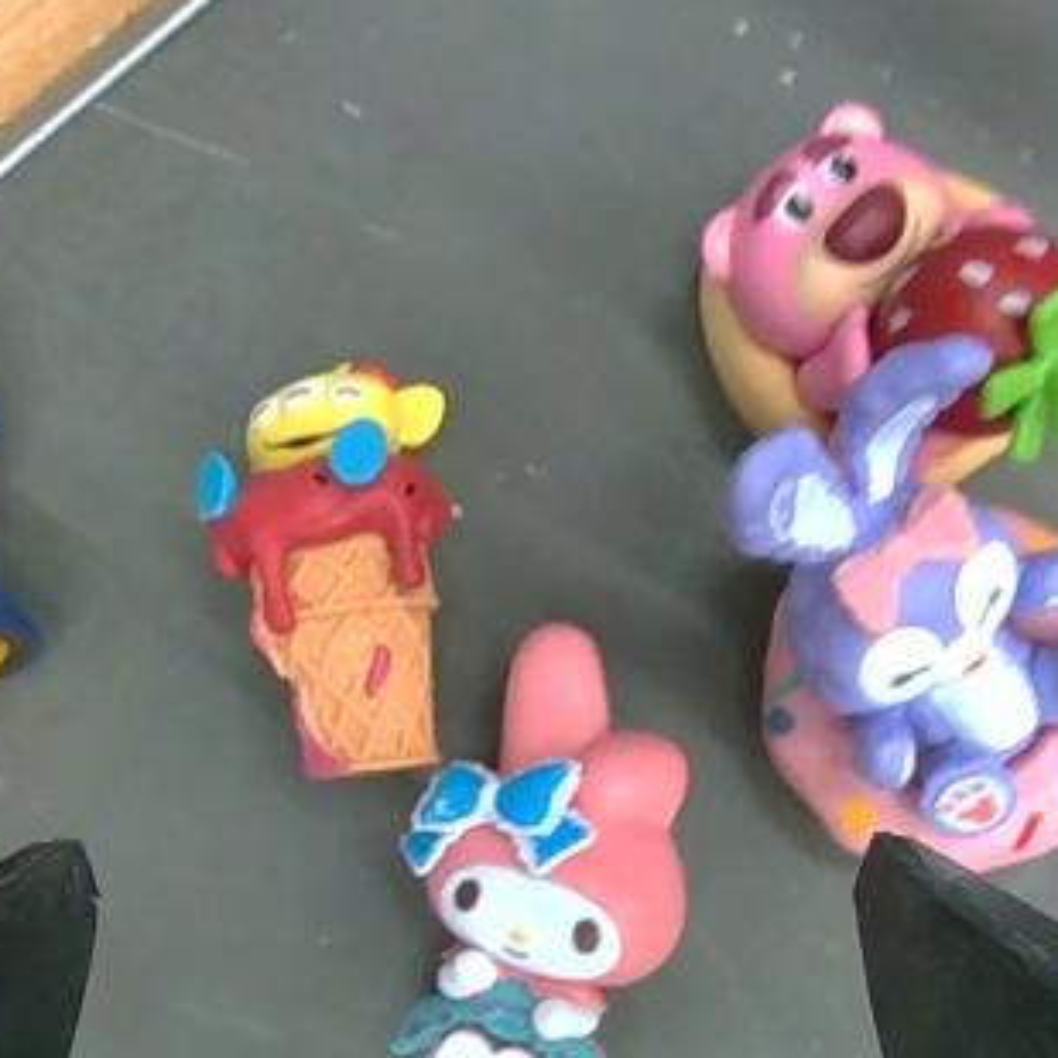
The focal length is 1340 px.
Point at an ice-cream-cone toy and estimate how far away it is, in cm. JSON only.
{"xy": [330, 522], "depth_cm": 21.0}
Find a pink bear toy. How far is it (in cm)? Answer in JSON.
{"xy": [833, 220], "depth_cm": 20.3}
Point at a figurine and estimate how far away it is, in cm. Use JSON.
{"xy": [546, 854], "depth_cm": 20.2}
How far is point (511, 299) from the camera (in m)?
0.246
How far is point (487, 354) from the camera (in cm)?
24.6
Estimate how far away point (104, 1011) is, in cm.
25.2
